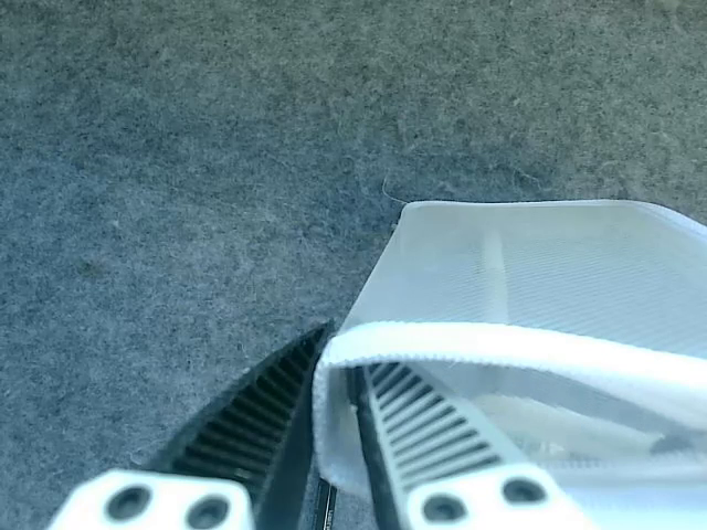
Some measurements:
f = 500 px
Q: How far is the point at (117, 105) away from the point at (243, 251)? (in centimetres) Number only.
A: 11.1
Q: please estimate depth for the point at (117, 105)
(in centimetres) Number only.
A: 28.6
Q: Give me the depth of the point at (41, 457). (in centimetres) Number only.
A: 26.4
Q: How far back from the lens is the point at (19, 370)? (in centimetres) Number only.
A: 26.8
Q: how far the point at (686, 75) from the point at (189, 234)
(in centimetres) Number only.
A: 31.2
